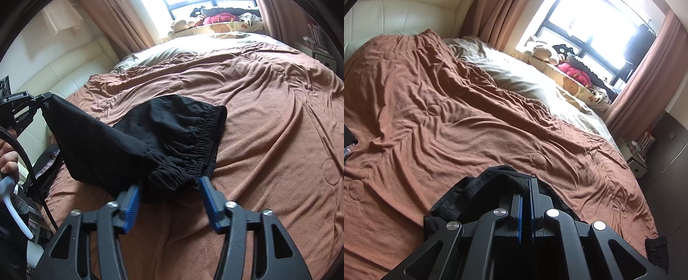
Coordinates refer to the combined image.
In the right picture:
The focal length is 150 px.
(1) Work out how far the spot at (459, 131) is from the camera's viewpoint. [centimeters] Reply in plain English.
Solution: The spot at (459, 131) appears at a camera distance of 45 cm.
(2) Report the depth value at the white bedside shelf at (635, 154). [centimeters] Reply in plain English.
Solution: From the lens, the white bedside shelf at (635, 154) is about 127 cm away.
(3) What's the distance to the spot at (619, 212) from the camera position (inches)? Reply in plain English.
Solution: Along the camera's viewing axis, the spot at (619, 212) is 19 in out.
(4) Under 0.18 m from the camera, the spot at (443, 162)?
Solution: no
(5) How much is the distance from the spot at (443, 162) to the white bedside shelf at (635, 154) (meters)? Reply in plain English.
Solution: Measured point to point, the spot at (443, 162) and the white bedside shelf at (635, 154) are 1.76 m apart.
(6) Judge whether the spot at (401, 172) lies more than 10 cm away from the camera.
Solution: yes
